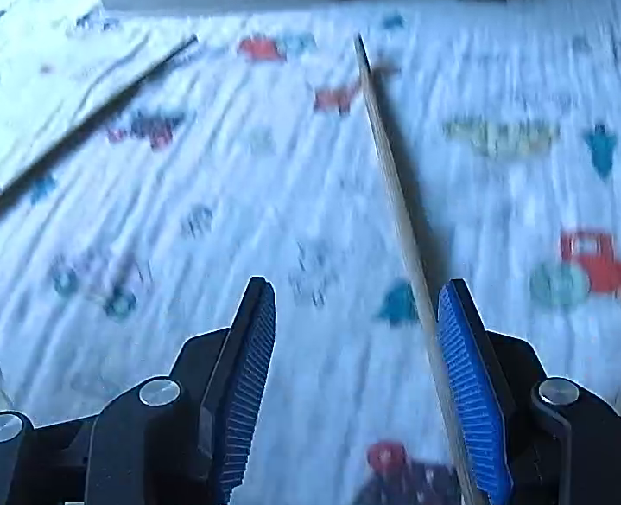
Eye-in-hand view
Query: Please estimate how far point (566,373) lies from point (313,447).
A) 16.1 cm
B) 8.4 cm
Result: B
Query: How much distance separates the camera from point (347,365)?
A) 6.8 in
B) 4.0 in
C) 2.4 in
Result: A
